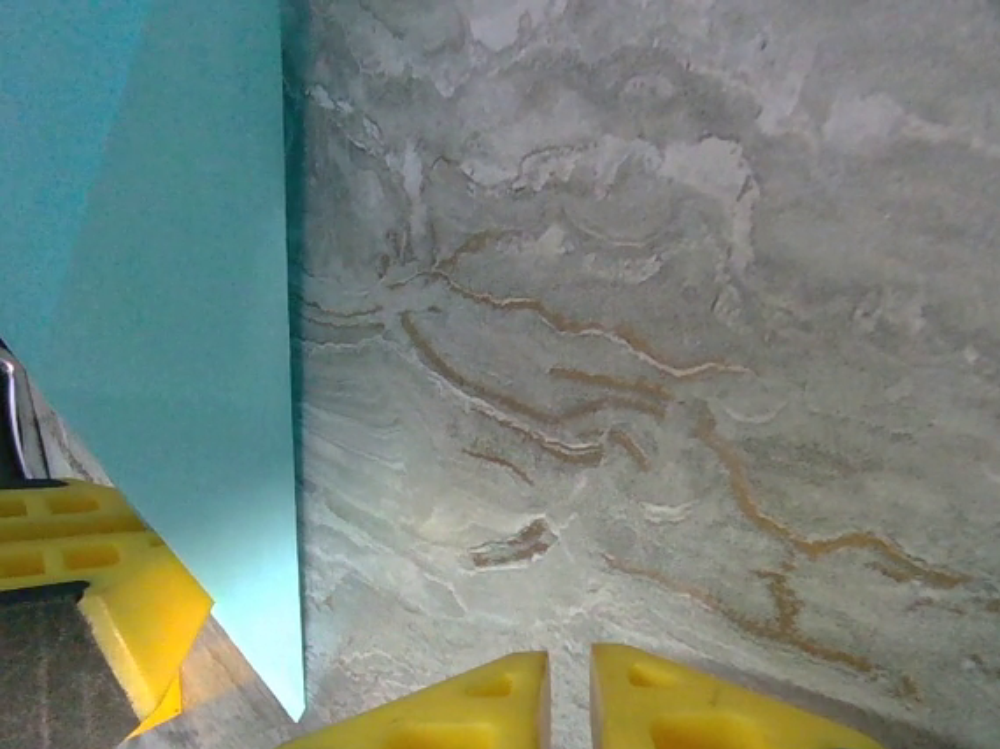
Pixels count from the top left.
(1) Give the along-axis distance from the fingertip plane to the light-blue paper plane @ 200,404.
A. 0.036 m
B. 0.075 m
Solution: B.
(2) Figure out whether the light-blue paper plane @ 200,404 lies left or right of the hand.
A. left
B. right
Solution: A.
